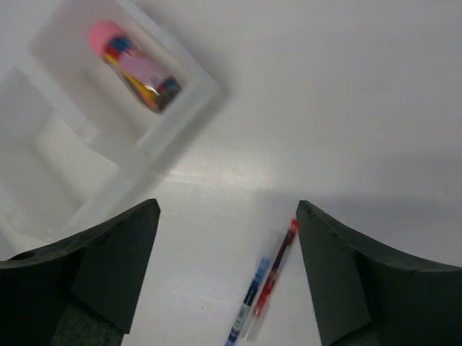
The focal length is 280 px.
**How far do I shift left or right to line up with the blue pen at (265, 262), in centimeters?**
Right 3.5 centimeters.

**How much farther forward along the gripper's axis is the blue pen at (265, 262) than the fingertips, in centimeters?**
3.8 centimeters.

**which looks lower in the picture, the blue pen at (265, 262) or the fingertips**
The blue pen at (265, 262).

